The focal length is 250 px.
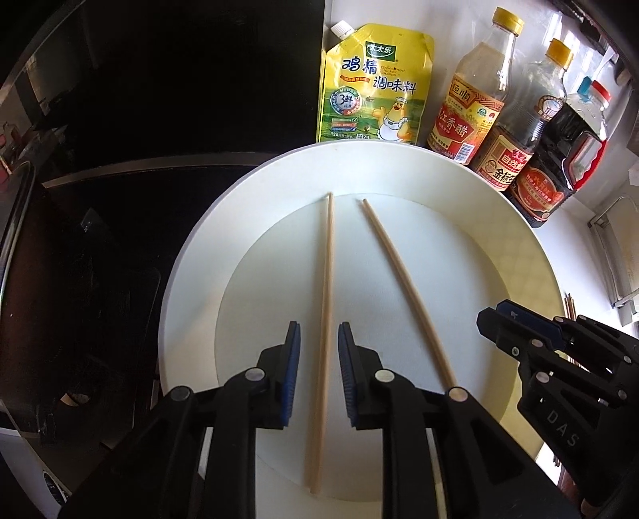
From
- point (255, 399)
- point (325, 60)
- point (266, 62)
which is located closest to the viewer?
point (255, 399)

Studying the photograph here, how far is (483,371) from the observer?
15.5 centimetres

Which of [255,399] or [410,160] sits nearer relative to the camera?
[255,399]

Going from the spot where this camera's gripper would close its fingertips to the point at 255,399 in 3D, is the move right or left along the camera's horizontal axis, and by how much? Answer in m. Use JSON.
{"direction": "left", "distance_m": 0.021}

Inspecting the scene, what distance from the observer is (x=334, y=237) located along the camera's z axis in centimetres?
19.7

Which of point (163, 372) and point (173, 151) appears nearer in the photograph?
point (163, 372)

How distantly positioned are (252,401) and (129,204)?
0.986 ft

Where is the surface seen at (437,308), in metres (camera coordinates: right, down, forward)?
(0.095, 0.033, 0.177)

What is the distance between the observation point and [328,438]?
0.130 metres

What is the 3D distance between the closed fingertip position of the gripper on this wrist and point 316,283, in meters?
0.054

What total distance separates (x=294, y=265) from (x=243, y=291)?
0.142 ft

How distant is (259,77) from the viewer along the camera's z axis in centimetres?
17.3

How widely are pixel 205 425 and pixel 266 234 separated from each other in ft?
0.505

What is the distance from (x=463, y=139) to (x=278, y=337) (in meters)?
0.273

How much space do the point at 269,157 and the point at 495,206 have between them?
0.807 ft

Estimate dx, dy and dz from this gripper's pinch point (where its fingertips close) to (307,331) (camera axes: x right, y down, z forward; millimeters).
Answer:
(-8, 9, 33)

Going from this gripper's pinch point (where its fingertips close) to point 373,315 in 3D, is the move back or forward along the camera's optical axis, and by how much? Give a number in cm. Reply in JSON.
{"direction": "forward", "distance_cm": 4.1}

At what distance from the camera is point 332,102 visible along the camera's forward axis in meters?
0.238

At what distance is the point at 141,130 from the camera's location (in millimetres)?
215

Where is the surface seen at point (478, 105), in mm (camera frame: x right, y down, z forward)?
(162, -164, 167)

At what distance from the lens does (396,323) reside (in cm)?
17.0

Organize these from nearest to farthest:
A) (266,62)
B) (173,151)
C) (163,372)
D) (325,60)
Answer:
(163,372)
(266,62)
(325,60)
(173,151)

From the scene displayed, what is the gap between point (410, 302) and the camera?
17.7cm

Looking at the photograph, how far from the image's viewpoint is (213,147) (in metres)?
0.252

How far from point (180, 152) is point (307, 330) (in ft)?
0.903

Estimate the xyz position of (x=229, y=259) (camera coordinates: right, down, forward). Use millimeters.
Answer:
(-65, -6, 170)
